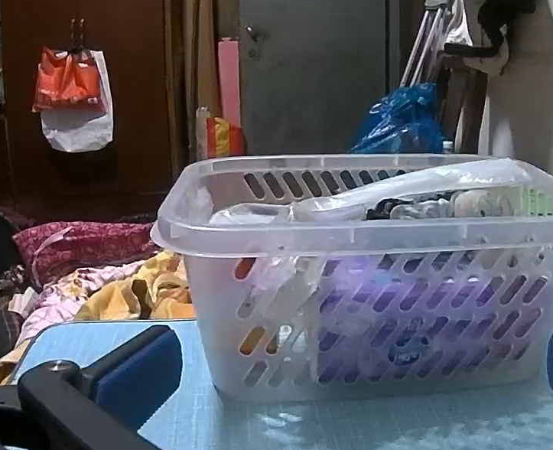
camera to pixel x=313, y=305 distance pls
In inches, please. approx. 13.1 in
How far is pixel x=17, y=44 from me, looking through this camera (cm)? approx. 226.2 cm
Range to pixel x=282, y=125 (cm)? approx. 278.5 cm
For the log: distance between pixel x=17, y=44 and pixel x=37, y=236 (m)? approx. 1.397 m
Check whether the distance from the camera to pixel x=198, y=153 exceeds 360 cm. no
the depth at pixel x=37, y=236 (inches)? approx. 50.8 in
